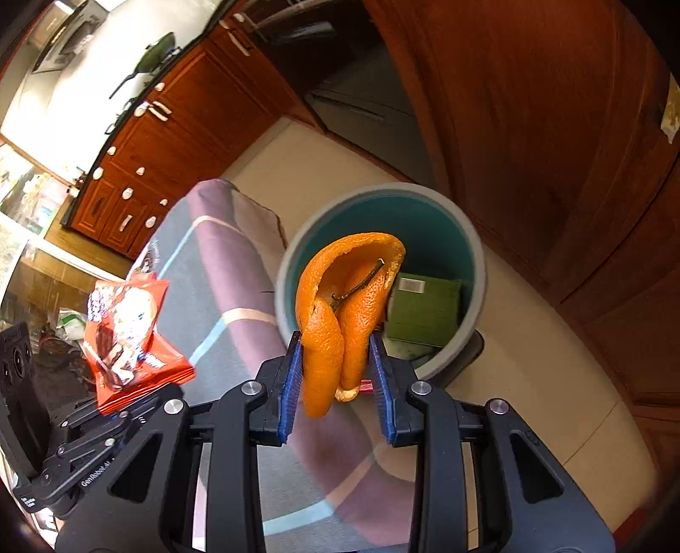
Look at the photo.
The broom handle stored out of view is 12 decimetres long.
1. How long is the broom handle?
The broom handle is 12 decimetres long.
2. Report the depth value at the curled orange peel located at 340,306. I need it in cm. Roughly is fine.
Roughly 12 centimetres.
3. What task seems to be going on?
The gripper seems to be dropping orange peel into a bin.
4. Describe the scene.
A black gripper holds a piece of orange peel above a round bin with a green box inside. A crumpled red wrapper is off to the left, near a striped cloth surface. Reddish-brown wooden cabinets and a pale tiled floor are in the background.
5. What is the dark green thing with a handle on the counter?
A pan
